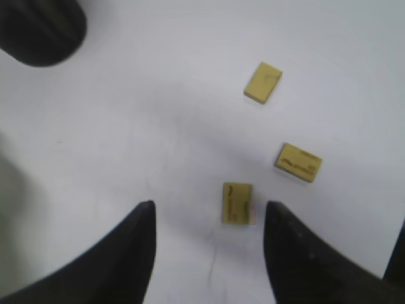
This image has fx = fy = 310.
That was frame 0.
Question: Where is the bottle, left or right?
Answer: Left.

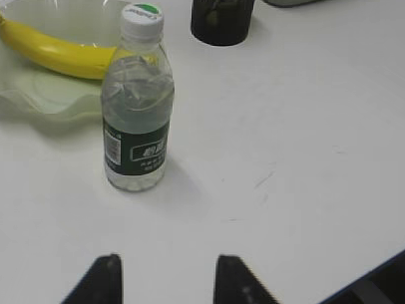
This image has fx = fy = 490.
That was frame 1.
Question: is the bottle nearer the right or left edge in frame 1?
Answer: Left.

